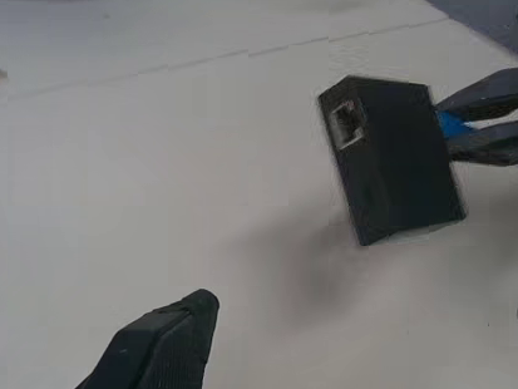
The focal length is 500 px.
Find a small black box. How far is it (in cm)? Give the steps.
Location: (385, 134)
Edge pixels: (369, 80), (411, 228)
Size in pixels = √((411 − 369)² + (228 − 80)²) = 154 px
Physical size ≈ 5.4 cm
Depth = focal length × physical size / size in pixels = 500 × 5.4 / 154 = 17.5 cm
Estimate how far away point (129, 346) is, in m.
0.073
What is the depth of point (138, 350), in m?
0.071
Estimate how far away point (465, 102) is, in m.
0.215
